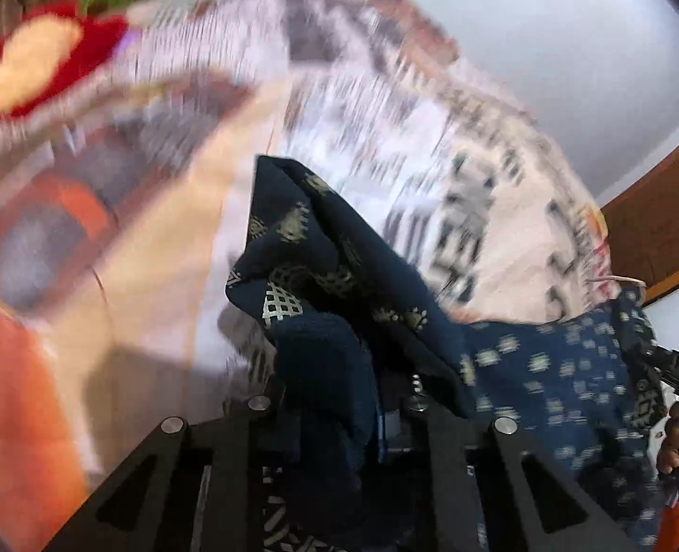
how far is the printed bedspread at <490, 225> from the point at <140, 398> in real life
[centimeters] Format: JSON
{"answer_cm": 24.0}
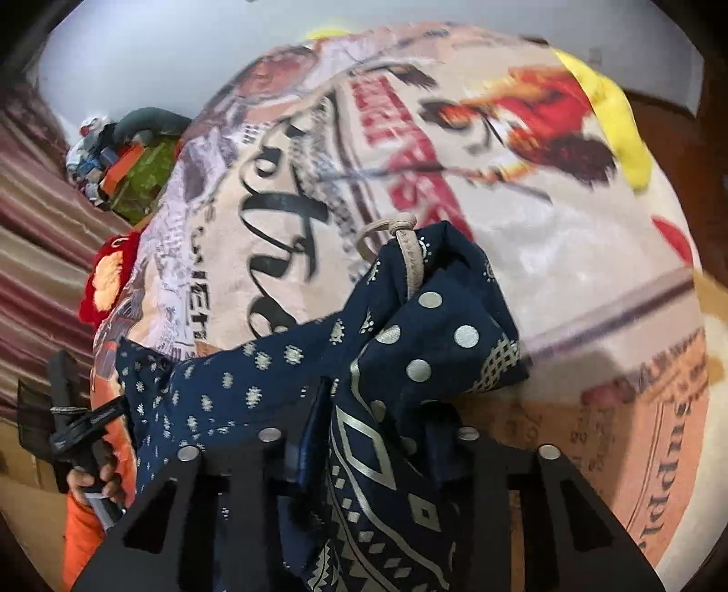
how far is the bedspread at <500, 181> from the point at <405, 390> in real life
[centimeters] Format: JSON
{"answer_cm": 11.8}
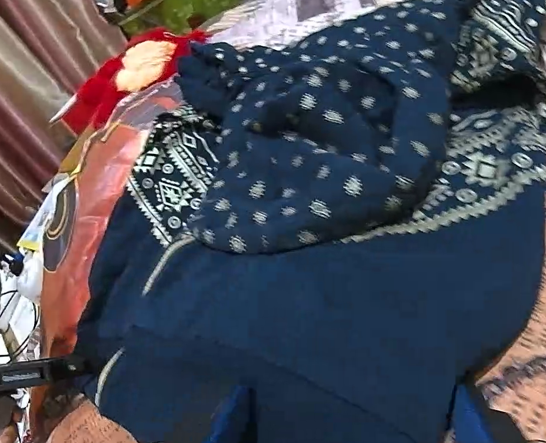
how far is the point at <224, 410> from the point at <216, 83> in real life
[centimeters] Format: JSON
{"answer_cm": 39.8}
